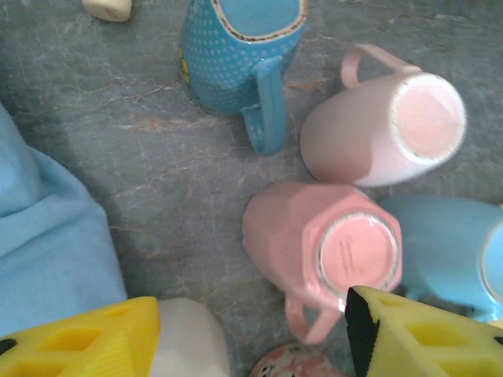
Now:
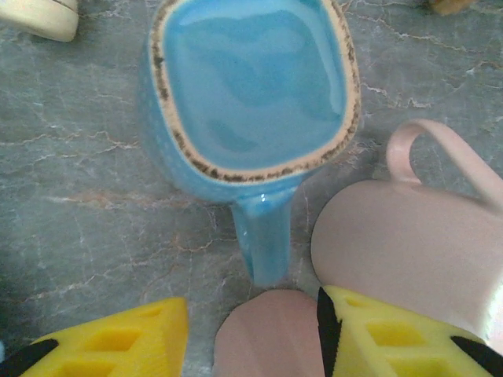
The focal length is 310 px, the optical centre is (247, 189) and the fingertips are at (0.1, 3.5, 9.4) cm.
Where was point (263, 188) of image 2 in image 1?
[265, 53]
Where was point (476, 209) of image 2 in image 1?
[388, 74]
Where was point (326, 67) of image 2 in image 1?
out of view
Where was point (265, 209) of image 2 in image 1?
[267, 69]
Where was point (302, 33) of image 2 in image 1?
out of view
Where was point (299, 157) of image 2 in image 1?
[280, 29]
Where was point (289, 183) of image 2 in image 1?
[277, 50]
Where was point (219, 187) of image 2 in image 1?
[243, 49]
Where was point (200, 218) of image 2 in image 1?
[221, 133]
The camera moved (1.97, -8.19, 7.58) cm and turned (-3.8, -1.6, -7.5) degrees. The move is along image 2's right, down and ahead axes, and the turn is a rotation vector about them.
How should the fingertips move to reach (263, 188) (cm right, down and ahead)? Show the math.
Match in image 1: (265, 53)
Lens distortion: small
Corrected for the turn = (265, 53) rotated by (3.8, 1.6, 7.5) degrees = (294, 32)
Disparity in y = 32 − 188 = -156 px
Pixels from centre = 32 − 189 = -157 px
Depth = (focal length × move down − pixels from centre × move ahead) / disparity = (310 × (-8.19) − (-157) × 7.58) / (-156) = (-2538.9 − (-1190.06)) / (-156) = -1348.84 / (-156) = 8.6 cm
Right of the camera = (x − centre x) × depth / focal length = (263 − 247) × 8.6 / 310 = 0.4 cm
Down from the camera = (y − centre y) × depth / focal length = (188 − 189) × 8.6 / 310 = 0.0 cm
From the fingertips = (right, down, depth) − fingertips = (0.4, 0.0, 8.6) − (0.1, 3.5, 9.4) = (0.3, -3.5, -0.8) cm
Between the fingers? no
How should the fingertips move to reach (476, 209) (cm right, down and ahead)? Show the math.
Match in image 1: (388, 74)
Lens distortion: small
Corrected for the turn = (388, 74) rotated by (3.8, 1.6, 7.5) degrees = (418, 69)
Disparity in y = 69 − 209 = -140 px
Pixels from centre = 69 − 189 = -120 px
Depth = (focal length × move down − pixels from centre × move ahead) / disparity = (310 × (-8.19) − (-120) × 7.58) / (-140) = (-2538.9 − (-909.6)) / (-140) = -1629.3 / (-140) = 11.6 cm
Right of the camera = (x − centre x) × depth / focal length = (476 − 247) × 11.6 / 310 = 8.6 cm
Down from the camera = (y − centre y) × depth / focal length = (209 − 189) × 11.6 / 310 = 0.7 cm
From the fingertips = (right, down, depth) − fingertips = (8.6, 0.7, 11.6) − (0.1, 3.5, 9.4) = (8.5, -2.8, 2.2) cm
Between the fingers? no
